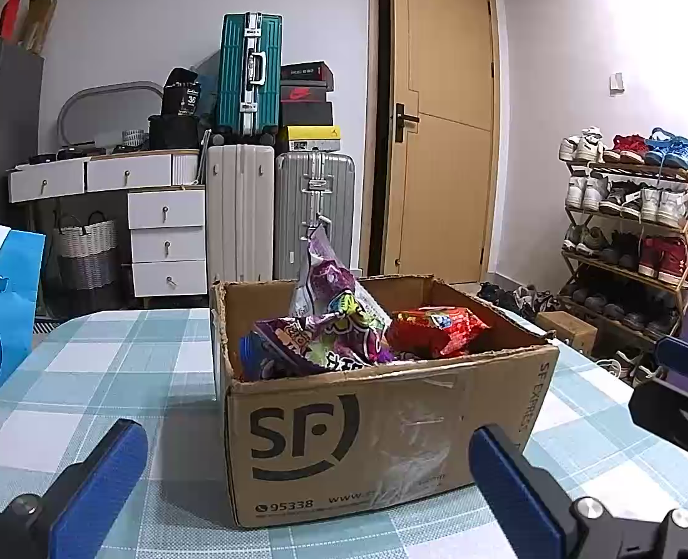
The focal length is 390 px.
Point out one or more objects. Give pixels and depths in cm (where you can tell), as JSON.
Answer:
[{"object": "red snack pack", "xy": [437, 330]}, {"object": "brown SF cardboard box", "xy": [381, 427]}, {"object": "shoe rack", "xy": [631, 220], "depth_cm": 170.3}]

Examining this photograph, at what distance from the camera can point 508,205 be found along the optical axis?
3068 mm

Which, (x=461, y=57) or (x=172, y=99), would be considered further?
(x=461, y=57)

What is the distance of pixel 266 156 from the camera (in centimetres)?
184.2

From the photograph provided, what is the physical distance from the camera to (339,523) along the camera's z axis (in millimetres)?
205

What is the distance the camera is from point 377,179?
2.748 meters

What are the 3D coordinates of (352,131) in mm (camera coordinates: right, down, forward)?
(73, -1047, 2595)

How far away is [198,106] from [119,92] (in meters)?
0.726

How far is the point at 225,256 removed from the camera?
198.0cm

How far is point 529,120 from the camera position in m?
2.673

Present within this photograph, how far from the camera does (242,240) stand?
1957 millimetres

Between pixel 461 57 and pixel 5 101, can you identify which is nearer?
pixel 5 101

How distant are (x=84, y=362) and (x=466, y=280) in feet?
10.379

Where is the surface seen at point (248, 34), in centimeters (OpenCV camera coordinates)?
(-45.1, -127.8, 166.0)

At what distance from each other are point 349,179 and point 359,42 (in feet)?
4.012

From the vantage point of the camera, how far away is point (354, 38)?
2342 mm

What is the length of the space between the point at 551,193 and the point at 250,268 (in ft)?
7.261

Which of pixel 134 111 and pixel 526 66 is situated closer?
pixel 134 111
